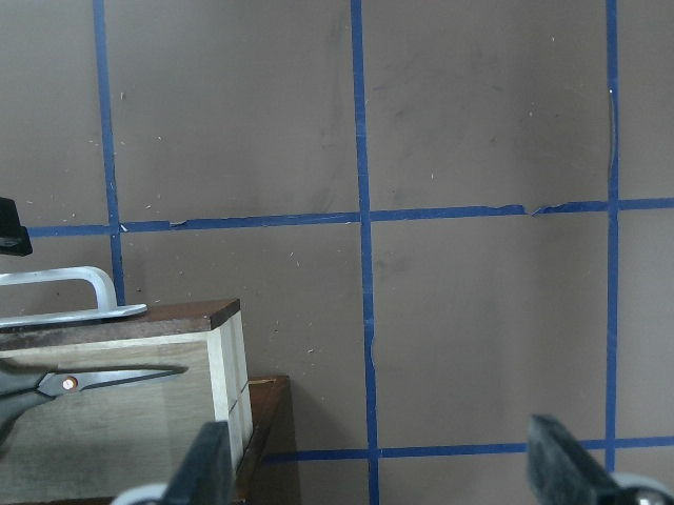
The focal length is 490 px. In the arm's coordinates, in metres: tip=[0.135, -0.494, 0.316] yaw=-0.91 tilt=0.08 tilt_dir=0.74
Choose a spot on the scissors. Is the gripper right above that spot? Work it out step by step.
Scissors: at (26, 388)
Spot straight below the gripper: (357, 305)
Error right in the picture ≈ -0.215 m
Error up in the picture ≈ -0.025 m
Picture right, in the arm's axes = (cos(yaw), sin(yaw)) = (cos(-0.91), sin(-0.91)) = (0.614, -0.790)
Picture up, in the arm's axes = (-sin(yaw), cos(yaw)) = (0.790, 0.614)
Move = error right * picture right + error up * picture up = -0.215 * (0.614, -0.790) + (-0.025) * (0.790, 0.614) = (-0.152, 0.154) m
Target = tip + move = (0.135, -0.494) + (-0.152, 0.154) = (-0.017, -0.340) m
Distance to move = sqrt((-0.152)^2 + 0.154^2) = 0.216 m
Lined up (within 0.02 m)? 0.216 >= 0.02, so no
